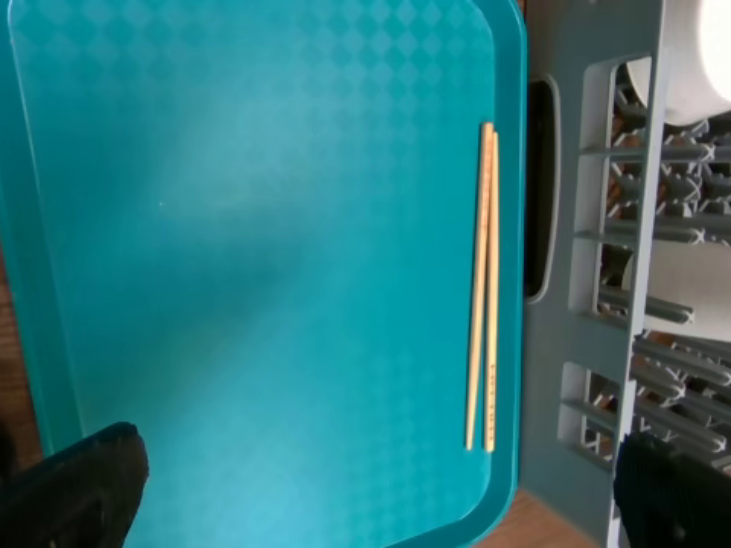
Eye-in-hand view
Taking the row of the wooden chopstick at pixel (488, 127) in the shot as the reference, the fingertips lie below it.
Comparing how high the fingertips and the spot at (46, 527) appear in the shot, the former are higher.
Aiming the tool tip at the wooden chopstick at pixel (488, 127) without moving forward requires 7.2 centimetres right and 1.6 centimetres up.
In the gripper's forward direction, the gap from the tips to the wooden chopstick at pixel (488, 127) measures 27.5 centimetres.
